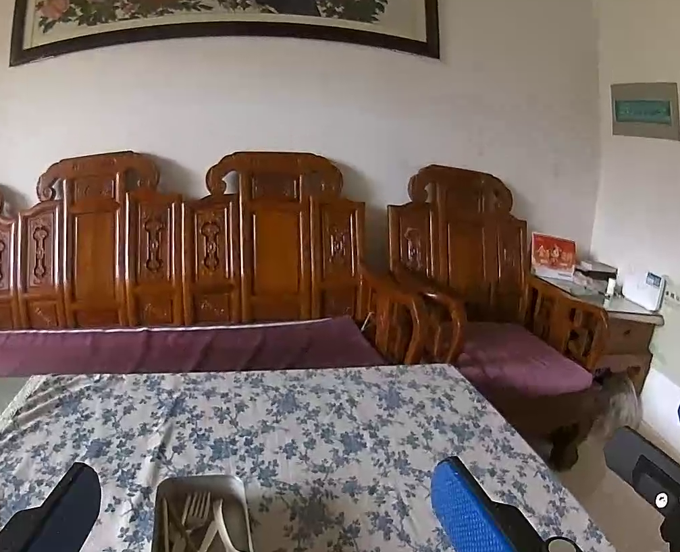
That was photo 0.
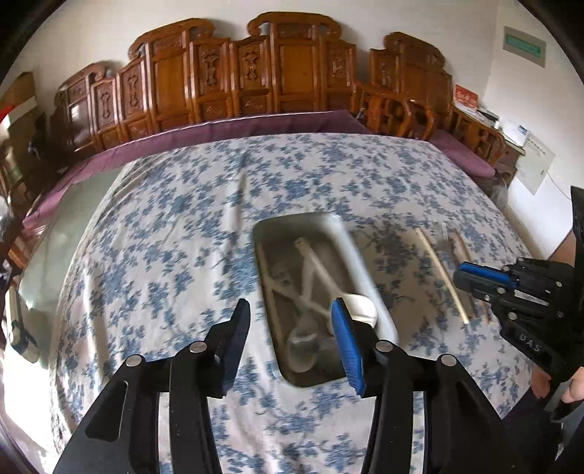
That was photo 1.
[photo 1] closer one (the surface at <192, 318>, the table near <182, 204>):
the surface at <192, 318>
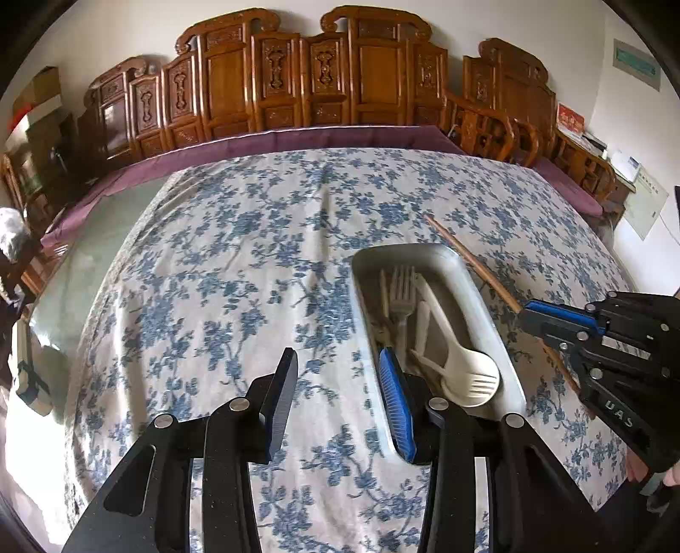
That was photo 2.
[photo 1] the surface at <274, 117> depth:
3 ft
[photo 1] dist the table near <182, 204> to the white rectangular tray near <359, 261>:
1 ft
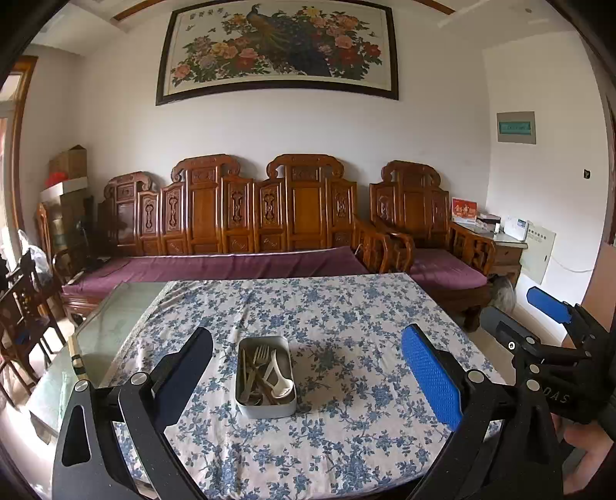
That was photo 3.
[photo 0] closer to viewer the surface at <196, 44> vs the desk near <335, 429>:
the desk near <335, 429>
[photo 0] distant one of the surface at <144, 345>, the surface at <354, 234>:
the surface at <354, 234>
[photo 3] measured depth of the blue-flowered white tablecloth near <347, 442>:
1 ft
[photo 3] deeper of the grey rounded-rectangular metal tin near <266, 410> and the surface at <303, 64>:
the surface at <303, 64>
